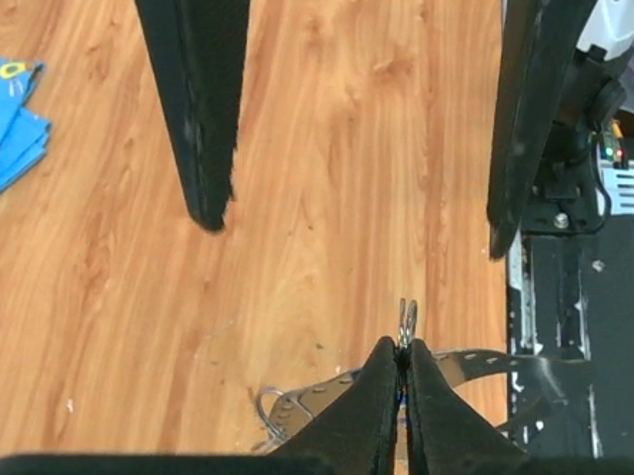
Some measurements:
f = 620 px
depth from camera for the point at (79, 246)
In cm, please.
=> Approximately 59.6 cm.
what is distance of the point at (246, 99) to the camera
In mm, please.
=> 651 mm.
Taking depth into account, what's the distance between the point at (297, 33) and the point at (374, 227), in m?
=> Around 0.256 m, point to point.
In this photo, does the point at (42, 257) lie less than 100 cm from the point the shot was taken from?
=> Yes.
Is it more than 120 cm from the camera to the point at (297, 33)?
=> No.
